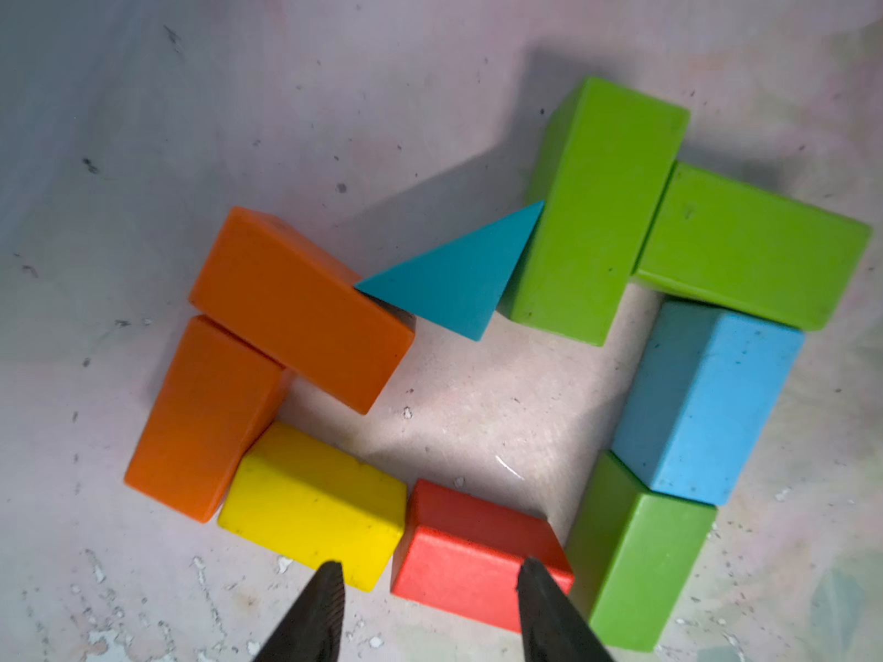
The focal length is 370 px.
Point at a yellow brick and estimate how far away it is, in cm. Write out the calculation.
Location: (312, 503)
Edge pixels: (238, 468), (396, 546)
Size in pixels = sqrt((396 - 238)^2 + (546 - 468)^2) = 176 px
Real size ≈ 5.8 cm
Distance = focal length * real size / size in pixels = 370 * 5.8 / 176 = 12.2 cm
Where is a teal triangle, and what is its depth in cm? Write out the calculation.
Location: (456, 279)
Edge pixels: (448, 242), (486, 327)
Size in pixels = sqrt((486 - 448)^2 + (327 - 242)^2) = 93 px
Real size ≈ 2.5 cm
Distance = focal length * real size / size in pixels = 370 * 2.5 / 93 = 9.9 cm
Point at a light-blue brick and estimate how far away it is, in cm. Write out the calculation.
Location: (707, 401)
Edge pixels: (668, 494), (736, 312)
Size in pixels = sqrt((736 - 668)^2 + (494 - 312)^2) = 194 px
Real size ≈ 5.8 cm
Distance = focal length * real size / size in pixels = 370 * 5.8 / 194 = 11.1 cm
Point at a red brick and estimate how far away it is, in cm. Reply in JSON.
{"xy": [472, 550], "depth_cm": 12.9}
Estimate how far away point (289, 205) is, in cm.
12.4
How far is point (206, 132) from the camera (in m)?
0.12
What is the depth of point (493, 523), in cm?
14.2
